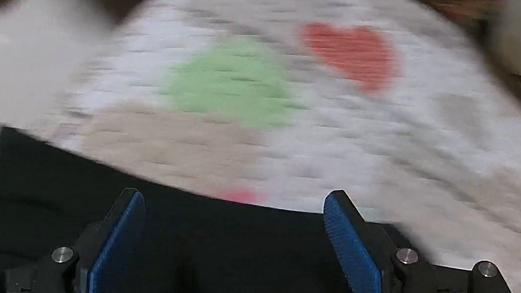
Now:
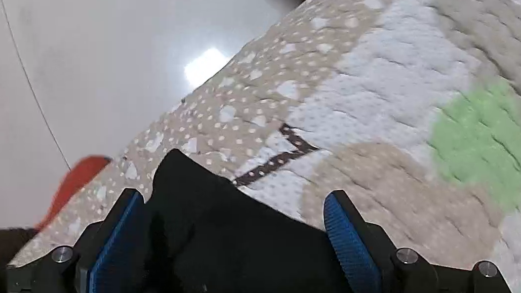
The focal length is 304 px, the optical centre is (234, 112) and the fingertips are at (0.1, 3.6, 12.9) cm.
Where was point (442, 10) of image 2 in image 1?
[190, 8]
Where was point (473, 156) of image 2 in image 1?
[211, 93]
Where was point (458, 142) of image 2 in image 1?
[193, 86]
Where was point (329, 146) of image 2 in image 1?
[95, 112]
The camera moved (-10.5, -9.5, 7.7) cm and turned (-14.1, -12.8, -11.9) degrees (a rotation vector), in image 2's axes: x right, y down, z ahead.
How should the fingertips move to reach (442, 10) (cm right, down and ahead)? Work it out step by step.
Match in image 1: (190, 8)
Lens distortion: too large to triangulate
Estimated depth ≈ 17.1 cm
Right of the camera ≈ 14.9 cm
Down from the camera ≈ -7.3 cm
From the fingertips = (right, down, depth) - fingertips = (14.9, -7.3, 17.1) - (0.1, 3.6, 12.9) = (14.8, -10.9, 4.2) cm
If I closed now, would that point be between the fingertips? no
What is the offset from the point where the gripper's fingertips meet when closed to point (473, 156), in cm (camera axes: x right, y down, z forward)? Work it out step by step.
Match in image 1: (211, 93)
Lens distortion: too large to triangulate
Estimated depth ≈ 14.2 cm
Right of the camera ≈ 14.7 cm
Down from the camera ≈ 2.7 cm
From the fingertips = (right, down, depth) - fingertips = (14.7, 2.7, 14.2) - (0.1, 3.6, 12.9) = (14.6, -0.9, 1.3) cm
If I closed now, would that point be between the fingertips? no
